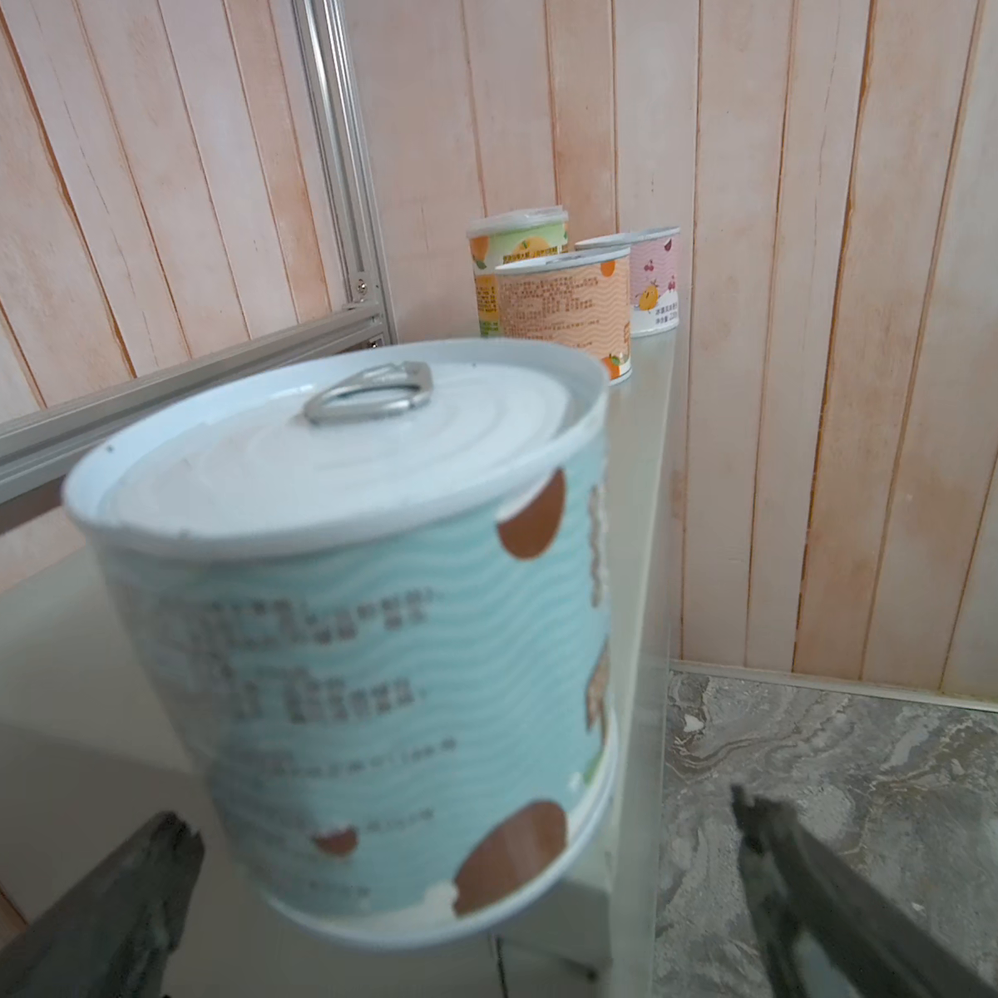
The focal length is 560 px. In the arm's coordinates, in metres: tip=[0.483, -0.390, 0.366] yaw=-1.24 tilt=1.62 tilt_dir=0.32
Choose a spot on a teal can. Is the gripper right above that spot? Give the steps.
Teal can: pixel (354, 622)
Spot straight below the gripper: (479, 925)
Error right in the image ≈ 0.000 m
Error up in the image ≈ -0.018 m, after correcting for the viewing angle (in raw pixels, the point is above the landing spot)
Image right, in the arm's axes = (cos(yaw), sin(yaw)) = (cos(-1.24), sin(-1.24)) = (0.325, -0.946)
Image up, in the arm's axes = (-sin(yaw), cos(yaw)) = (0.946, 0.325)
Move = error right × image right + error up × image up = 0.000 × (0.325, -0.946) + (-0.018) × (0.946, 0.325) = (-0.017, -0.006) m
New position = tip + move = (0.483, -0.390) + (-0.017, -0.006) = (0.466, -0.396) m
Distance to move = √((-0.017)² + (-0.006)²) = 0.018 m
Lined up (within 0.02 m)? 0.018 < 0.02, so yes
